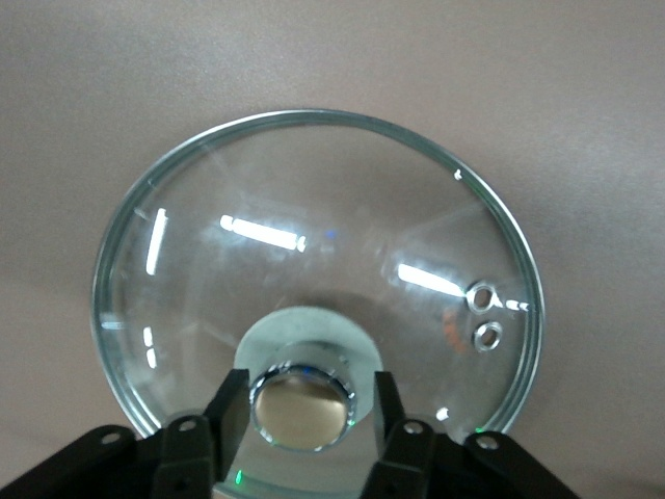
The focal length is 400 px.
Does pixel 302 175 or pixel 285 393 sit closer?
pixel 285 393

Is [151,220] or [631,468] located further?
[631,468]

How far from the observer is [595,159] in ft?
0.619

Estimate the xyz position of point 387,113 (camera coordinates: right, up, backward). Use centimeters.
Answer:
(2.4, 6.6, -18.9)

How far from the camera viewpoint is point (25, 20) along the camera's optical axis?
0.617 feet

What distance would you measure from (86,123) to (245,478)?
227 millimetres

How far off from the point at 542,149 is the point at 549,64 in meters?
0.037

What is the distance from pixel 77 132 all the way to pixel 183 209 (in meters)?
0.064

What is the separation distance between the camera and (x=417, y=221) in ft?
0.665

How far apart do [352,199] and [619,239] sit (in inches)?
5.29

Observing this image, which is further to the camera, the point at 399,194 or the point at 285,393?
the point at 399,194

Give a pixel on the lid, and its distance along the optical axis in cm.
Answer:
(313, 270), 21.4 cm

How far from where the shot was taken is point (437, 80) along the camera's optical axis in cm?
18.3

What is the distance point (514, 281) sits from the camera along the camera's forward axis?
0.208m

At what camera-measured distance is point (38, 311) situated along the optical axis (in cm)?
23.3

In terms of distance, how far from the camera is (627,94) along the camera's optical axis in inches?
7.08

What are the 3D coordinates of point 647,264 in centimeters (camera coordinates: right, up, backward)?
(15.7, -0.5, -20.1)

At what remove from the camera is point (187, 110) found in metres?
0.195
